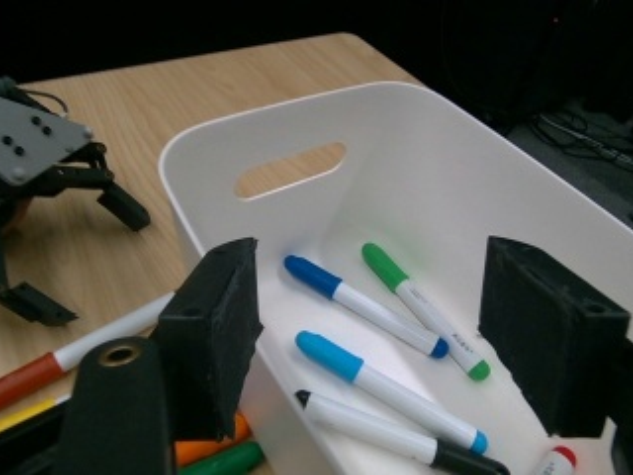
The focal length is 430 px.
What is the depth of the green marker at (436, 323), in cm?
32.0
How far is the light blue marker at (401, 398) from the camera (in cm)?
27.1
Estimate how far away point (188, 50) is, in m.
1.135
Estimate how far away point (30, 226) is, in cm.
34.1
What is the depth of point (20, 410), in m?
0.250
